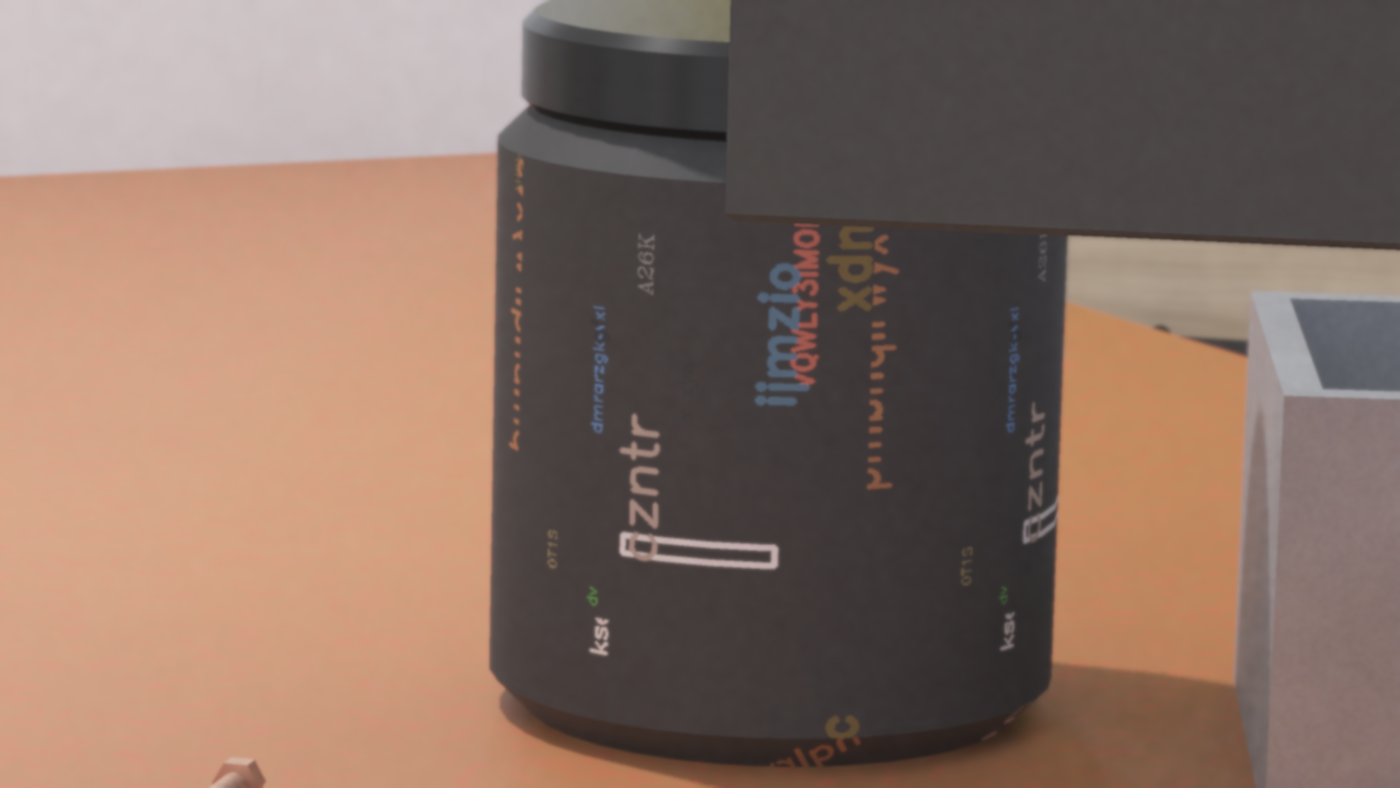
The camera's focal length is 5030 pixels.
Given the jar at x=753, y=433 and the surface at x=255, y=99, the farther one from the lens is the surface at x=255, y=99.
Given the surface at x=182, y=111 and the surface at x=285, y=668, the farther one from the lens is the surface at x=182, y=111.
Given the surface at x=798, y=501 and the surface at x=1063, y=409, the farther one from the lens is the surface at x=1063, y=409.
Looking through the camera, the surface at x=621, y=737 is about 76.0 cm away.
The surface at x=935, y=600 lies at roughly 75.3 cm from the camera.
